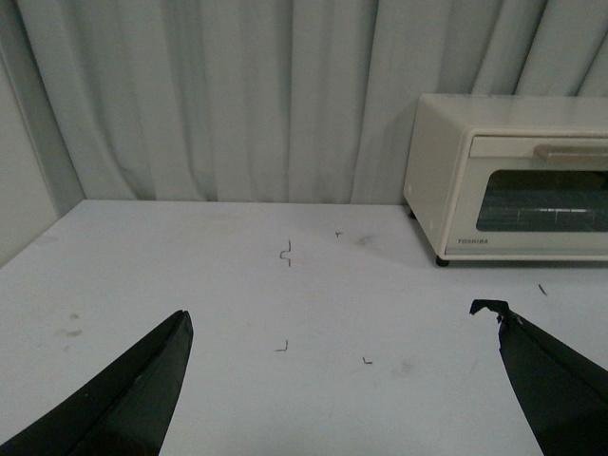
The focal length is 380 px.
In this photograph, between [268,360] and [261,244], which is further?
[261,244]

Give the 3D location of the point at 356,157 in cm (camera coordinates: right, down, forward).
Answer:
(8.8, -12.7, 63.2)

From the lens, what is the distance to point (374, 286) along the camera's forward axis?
1.696ft

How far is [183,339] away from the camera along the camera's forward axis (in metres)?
0.096

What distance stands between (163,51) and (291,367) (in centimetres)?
46.5

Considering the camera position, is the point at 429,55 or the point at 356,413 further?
the point at 429,55

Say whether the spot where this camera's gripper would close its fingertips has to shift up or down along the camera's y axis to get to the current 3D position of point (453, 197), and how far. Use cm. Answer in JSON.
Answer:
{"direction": "up", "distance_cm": 6.6}

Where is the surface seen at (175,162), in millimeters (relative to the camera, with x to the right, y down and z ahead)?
(-214, -118, 631)

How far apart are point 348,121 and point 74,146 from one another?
451mm

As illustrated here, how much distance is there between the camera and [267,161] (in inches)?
24.88

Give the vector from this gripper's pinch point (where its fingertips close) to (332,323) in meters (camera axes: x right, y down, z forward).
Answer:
(0.025, 0.087, 0.356)

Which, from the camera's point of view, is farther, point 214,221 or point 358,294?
point 214,221

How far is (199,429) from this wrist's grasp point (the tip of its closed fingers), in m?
0.302

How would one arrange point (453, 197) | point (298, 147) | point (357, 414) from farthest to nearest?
point (298, 147) > point (453, 197) > point (357, 414)

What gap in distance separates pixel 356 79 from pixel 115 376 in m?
0.562

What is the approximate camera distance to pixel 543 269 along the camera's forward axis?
1.812ft

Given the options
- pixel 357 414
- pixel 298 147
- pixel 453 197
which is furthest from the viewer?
pixel 298 147

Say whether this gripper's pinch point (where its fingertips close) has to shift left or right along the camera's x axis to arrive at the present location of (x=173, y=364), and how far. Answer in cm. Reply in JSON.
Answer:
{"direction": "left", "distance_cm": 3.9}

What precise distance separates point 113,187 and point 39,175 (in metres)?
0.112

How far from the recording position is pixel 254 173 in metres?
0.646

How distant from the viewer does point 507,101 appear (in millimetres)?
542

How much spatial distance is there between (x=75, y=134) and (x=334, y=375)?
550mm

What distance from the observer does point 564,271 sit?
1.801 ft

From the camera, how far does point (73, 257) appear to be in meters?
0.556

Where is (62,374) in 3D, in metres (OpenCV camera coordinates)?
(-0.248, 0.145, 0.386)

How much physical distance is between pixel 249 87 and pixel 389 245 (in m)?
0.323

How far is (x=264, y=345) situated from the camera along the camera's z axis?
426mm
